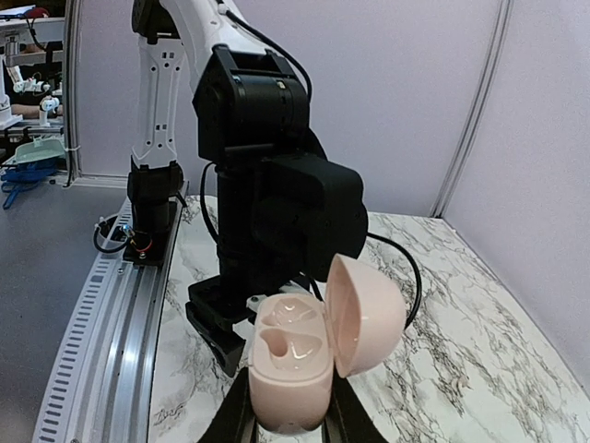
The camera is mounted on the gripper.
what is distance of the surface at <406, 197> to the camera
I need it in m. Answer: 0.886 m.
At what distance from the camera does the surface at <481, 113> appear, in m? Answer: 0.751 m.
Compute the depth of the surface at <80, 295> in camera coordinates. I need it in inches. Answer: 15.1 in.
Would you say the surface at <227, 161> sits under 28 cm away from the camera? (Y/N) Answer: Y.
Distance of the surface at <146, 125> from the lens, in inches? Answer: 16.0 in.
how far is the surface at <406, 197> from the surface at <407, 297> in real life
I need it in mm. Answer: 436 mm.
